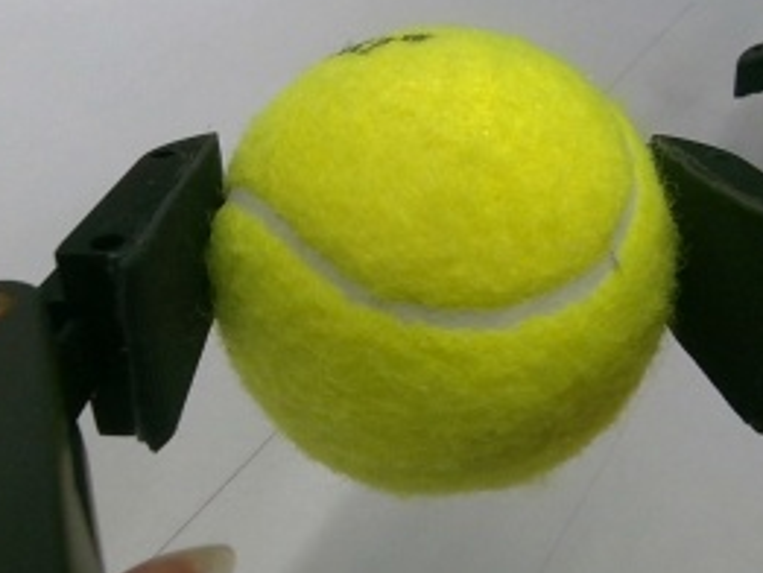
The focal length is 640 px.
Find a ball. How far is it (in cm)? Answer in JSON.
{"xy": [442, 258], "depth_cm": 6.2}
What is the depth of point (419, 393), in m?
0.06
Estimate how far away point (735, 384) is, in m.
0.08
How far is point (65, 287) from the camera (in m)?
0.07
